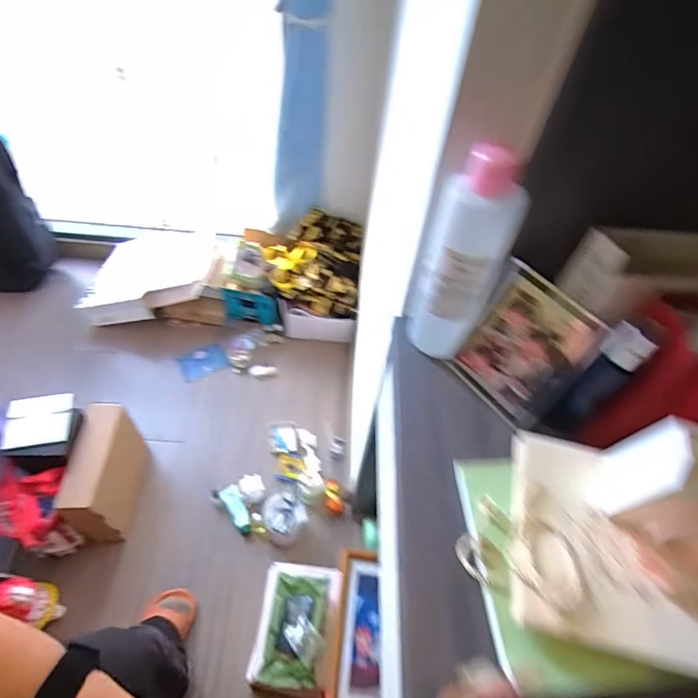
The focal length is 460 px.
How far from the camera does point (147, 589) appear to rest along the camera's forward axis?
1112 millimetres

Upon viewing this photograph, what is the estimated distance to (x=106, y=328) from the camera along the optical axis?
149.3 cm

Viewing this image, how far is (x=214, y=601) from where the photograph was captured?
1106 millimetres

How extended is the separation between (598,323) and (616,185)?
7.14 inches

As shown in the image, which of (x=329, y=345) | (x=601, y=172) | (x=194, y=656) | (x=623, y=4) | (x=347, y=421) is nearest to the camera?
(x=623, y=4)

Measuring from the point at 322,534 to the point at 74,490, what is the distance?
592 millimetres

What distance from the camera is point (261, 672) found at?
2.785 feet

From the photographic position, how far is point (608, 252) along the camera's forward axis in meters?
0.455

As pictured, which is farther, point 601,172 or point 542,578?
point 601,172

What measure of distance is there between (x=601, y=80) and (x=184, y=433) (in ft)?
4.299

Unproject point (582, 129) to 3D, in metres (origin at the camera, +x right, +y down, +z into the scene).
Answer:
(0.240, -0.225, 0.468)

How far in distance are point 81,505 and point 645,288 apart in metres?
1.080

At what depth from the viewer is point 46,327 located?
1.473m

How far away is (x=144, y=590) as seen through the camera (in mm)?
1111

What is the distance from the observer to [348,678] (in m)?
0.820

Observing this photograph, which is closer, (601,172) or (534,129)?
(534,129)

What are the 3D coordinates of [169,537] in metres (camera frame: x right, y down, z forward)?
(-0.465, 0.489, 1.178)

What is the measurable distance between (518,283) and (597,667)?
1.223 feet

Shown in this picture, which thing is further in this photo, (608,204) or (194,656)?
(194,656)

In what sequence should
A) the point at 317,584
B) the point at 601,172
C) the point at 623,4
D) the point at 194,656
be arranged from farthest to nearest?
the point at 194,656 → the point at 317,584 → the point at 601,172 → the point at 623,4

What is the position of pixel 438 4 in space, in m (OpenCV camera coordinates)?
(0.177, -0.683, 0.904)

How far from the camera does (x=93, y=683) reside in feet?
0.948

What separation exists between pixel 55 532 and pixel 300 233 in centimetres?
103.5
